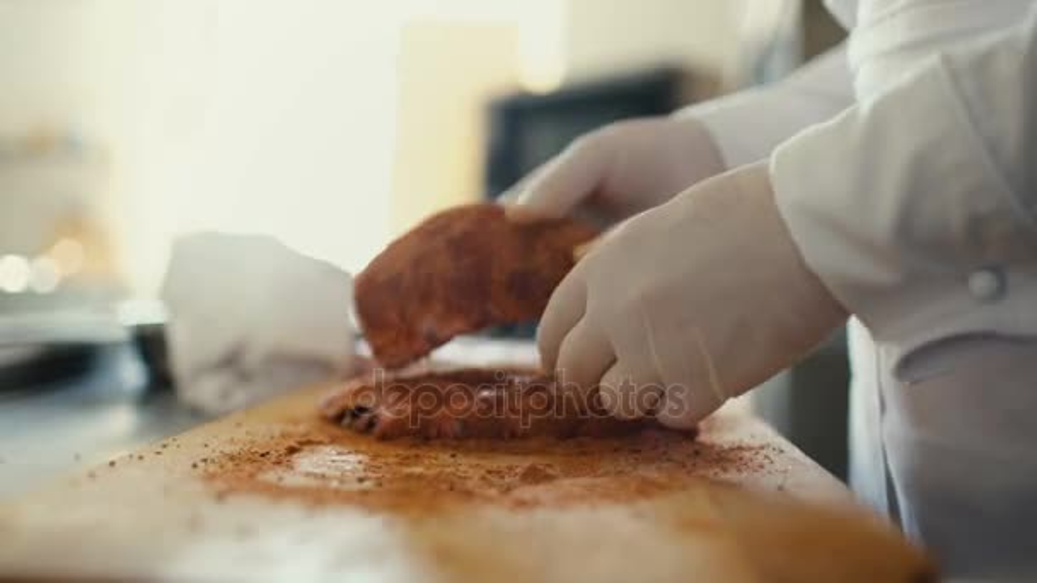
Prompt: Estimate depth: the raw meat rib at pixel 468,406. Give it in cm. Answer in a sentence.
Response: Along the camera's viewing axis, the raw meat rib at pixel 468,406 is 75.6 cm out.

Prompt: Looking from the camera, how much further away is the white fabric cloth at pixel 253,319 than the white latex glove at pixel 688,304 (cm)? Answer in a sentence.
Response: Behind the white latex glove at pixel 688,304, at a greater camera distance, sits the white fabric cloth at pixel 253,319, by 29.0 cm.

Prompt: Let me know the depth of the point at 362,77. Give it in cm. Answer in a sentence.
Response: In camera coordinates, the point at 362,77 has a depth of 100.5 cm.

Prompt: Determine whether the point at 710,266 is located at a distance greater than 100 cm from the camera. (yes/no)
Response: No.

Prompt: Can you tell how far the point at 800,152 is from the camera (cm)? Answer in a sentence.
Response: Seen from the camera, the point at 800,152 lies at a depth of 63.7 cm.

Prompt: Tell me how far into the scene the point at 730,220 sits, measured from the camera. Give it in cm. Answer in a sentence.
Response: Measured from the camera, the point at 730,220 is 65.9 cm away.

